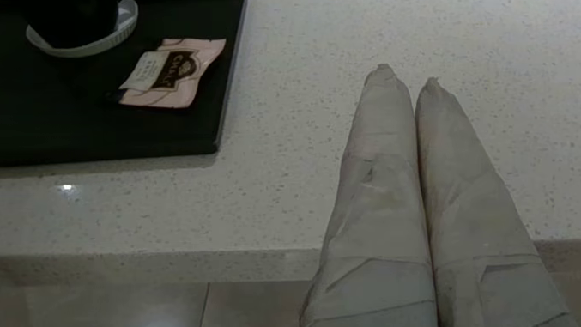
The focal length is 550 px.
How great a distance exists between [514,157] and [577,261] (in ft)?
0.286

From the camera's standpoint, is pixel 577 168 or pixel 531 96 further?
pixel 531 96

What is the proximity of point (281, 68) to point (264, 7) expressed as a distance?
10.4 cm

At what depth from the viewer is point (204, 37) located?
54.2 cm

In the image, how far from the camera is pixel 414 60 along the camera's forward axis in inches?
19.18

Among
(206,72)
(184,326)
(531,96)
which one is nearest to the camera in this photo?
(531,96)

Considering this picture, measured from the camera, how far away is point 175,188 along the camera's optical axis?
16.52 inches

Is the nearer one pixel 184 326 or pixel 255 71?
pixel 255 71

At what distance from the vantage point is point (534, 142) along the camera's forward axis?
0.405m

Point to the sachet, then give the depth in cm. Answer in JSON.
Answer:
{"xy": [166, 74], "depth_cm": 50.1}

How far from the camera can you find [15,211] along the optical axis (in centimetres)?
42.1

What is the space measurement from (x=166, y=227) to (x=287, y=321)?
927 millimetres

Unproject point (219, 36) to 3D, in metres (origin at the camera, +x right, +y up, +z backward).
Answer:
(-0.066, 0.123, -0.541)

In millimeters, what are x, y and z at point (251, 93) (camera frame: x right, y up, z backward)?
(-31, 61, -486)

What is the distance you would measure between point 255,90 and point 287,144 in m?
0.075

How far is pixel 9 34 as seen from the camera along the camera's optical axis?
1.909ft

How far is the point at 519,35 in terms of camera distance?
0.494 m

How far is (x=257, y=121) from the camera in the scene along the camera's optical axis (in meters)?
0.460
